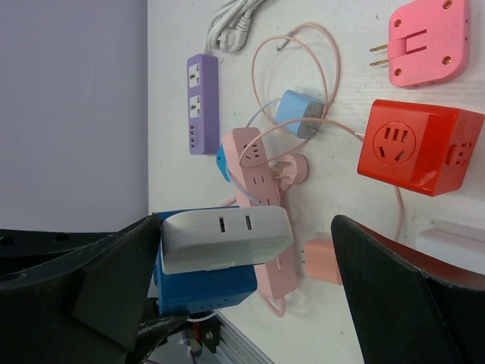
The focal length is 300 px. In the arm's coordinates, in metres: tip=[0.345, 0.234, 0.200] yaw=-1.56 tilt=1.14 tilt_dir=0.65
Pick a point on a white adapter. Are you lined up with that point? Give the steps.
White adapter: pixel (213, 239)
Going straight down, the gripper lands at: (245, 222)
Gap right in the image ≈ 0.000 m
Gap up in the image ≈ -0.006 m
Image right, in the arm's axes = (cos(yaw), sin(yaw)) = (cos(-1.56), sin(-1.56)) = (0.011, -1.000)
Image up, in the arm's axes = (-sin(yaw), cos(yaw)) = (1.000, 0.011)
Move = gap right × image right + gap up × image up = 0.000 × (0.011, -1.000) + (-0.006) × (1.000, 0.011) = (-0.006, 0.000) m
Target = tip + move = (0.345, 0.234) + (-0.006, 0.000) = (0.339, 0.234) m
Distance to move = √((-0.006)² + 0.000²) = 0.006 m
Lined up (within 0.02 m)? 0.006 < 0.02, so yes
